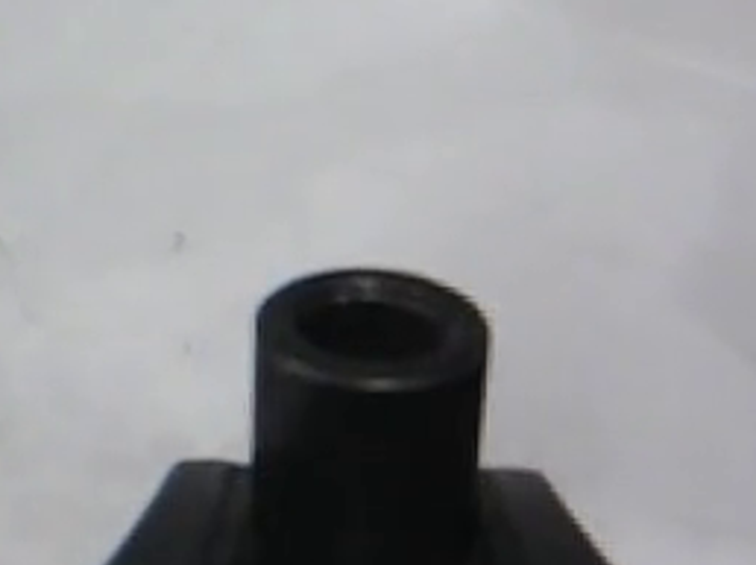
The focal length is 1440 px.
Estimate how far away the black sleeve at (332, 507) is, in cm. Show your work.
Actual size ≈ 1.8 cm
Edges: (251, 504), (479, 513)
Size in the image = √((479 - 251)² + (513 - 504)²) = 228 px
Depth = focal length · actual size / size in the image = 1440 · 1.8 / 228 = 11.4 cm
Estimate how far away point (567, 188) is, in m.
0.62
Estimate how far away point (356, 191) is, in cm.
58.4
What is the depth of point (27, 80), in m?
0.61
